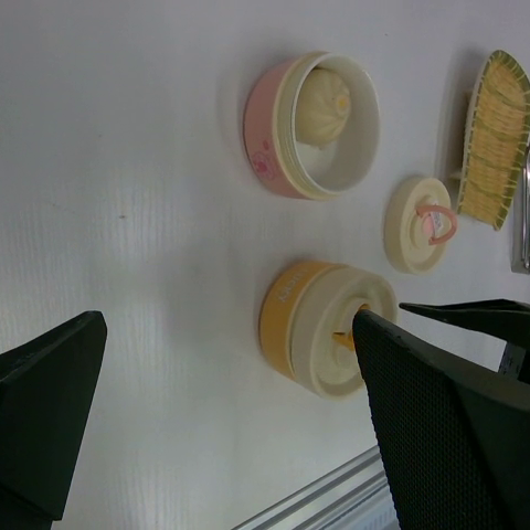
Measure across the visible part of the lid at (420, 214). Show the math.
Physical span ≈ 11.3 cm
Edges: (420, 178), (420, 273)
Apparent span = 273 - 178 = 95 px
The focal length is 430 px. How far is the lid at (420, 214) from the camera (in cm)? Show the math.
Depth = focal length × physical span / apparent span = 430 × 11.3 / 95 = 51.1 cm
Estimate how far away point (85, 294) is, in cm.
29.0
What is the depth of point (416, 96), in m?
0.486
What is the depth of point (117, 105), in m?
0.285
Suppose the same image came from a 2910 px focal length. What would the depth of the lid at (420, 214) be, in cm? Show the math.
Depth = focal length × physical span / apparent span = 2910 × 11.3 / 95 = 346.1 cm
